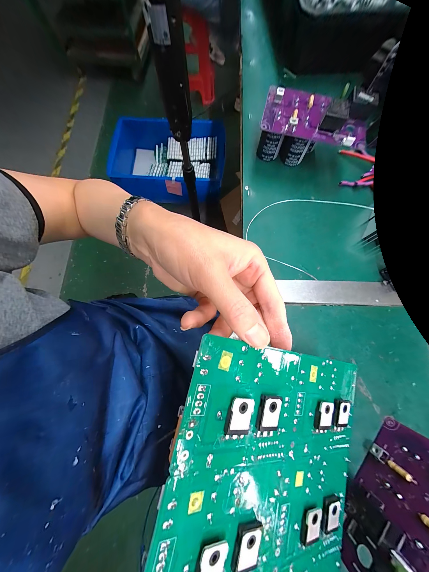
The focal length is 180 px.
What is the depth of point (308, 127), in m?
0.23
